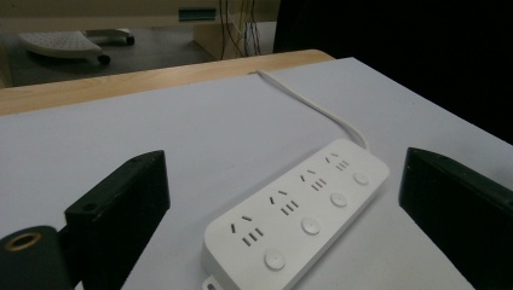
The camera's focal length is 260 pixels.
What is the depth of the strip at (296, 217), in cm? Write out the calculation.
Real size ≈ 7.0 cm
Edge pixels: (273, 182), (321, 254)
Size in the image = sqrt((321 - 273)^2 + (254 - 182)^2) = 87 px
Depth = focal length * real size / size in the image = 260 * 7.0 / 87 = 20.9 cm
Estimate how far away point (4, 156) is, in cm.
24.6
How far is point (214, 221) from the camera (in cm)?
19.5
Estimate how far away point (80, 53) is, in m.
1.451
